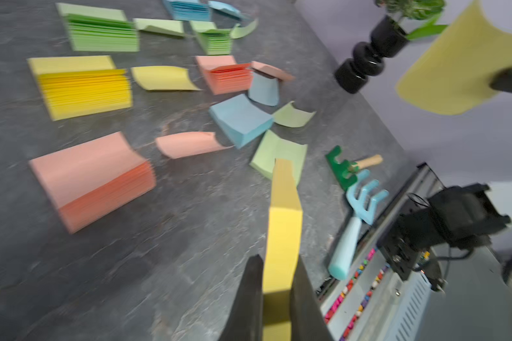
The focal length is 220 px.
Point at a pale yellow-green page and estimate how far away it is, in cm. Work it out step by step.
Location: (158, 78)
Edge pixels: (165, 66), (165, 90)
Size in pixels = 90 - 66 = 24 px
Real size ≈ 3.7 cm
Distance from the camera = focal length × real size / size in pixels = 220 × 3.7 / 24 = 33.9 cm
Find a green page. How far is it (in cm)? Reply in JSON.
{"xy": [275, 148], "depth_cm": 35.7}
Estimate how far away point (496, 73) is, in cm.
11.1
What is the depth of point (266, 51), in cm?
52.1
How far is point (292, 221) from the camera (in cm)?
7.2
